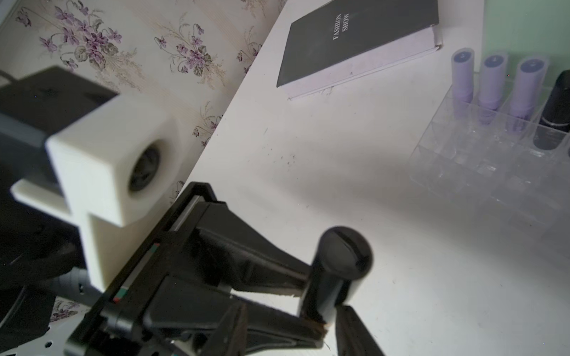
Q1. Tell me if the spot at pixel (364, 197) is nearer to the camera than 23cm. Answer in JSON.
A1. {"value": false}

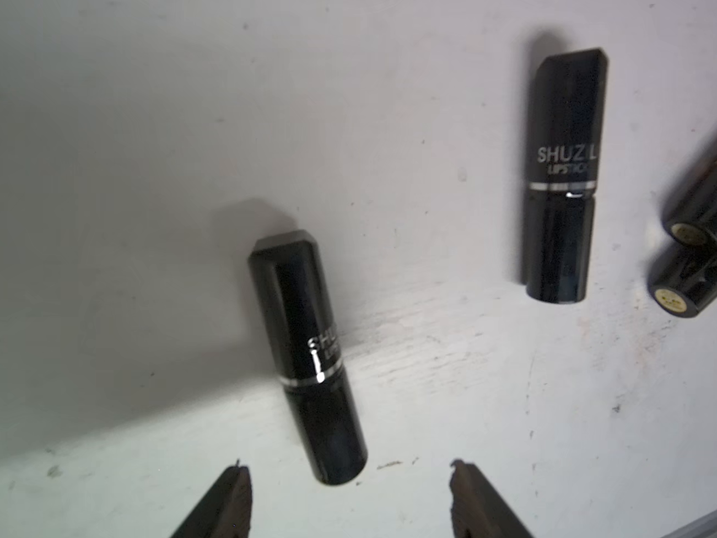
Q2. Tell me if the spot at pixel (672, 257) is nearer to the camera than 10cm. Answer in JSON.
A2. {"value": false}

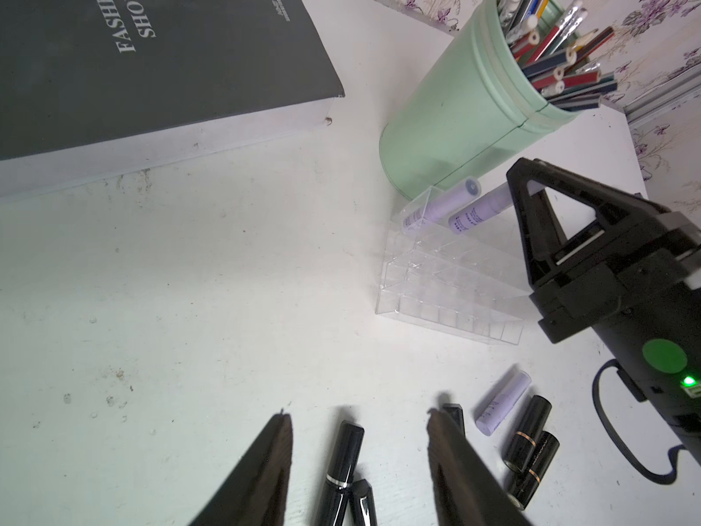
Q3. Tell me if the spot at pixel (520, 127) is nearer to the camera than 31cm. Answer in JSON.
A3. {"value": true}

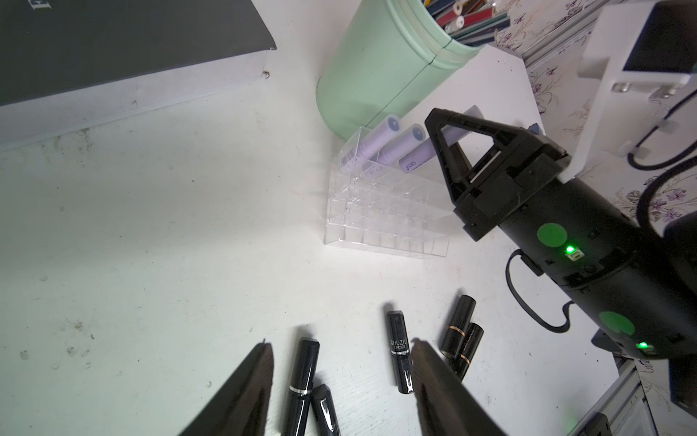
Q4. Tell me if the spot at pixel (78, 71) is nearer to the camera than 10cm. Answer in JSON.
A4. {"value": false}

